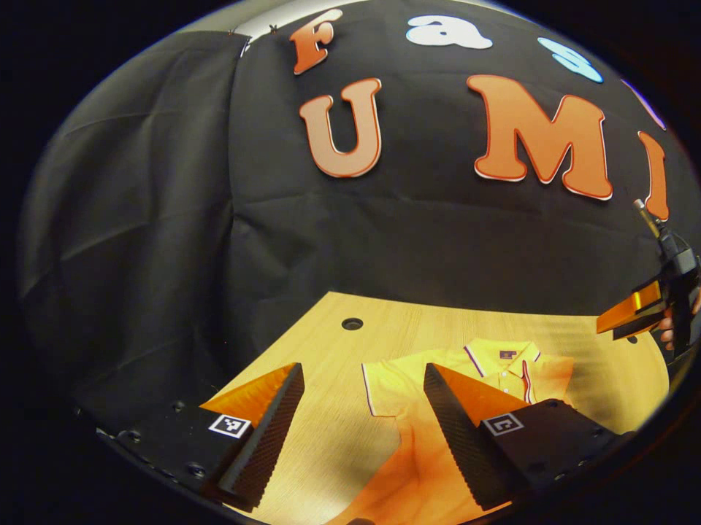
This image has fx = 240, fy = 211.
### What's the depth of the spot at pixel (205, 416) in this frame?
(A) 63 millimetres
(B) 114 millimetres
A

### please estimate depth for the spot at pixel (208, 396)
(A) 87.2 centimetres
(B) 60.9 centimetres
B

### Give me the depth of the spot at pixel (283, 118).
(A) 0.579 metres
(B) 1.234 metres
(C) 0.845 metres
A

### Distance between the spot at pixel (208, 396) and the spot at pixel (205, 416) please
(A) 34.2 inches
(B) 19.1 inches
A

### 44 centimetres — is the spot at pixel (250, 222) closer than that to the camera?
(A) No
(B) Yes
A

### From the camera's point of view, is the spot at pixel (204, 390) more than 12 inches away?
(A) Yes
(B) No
A

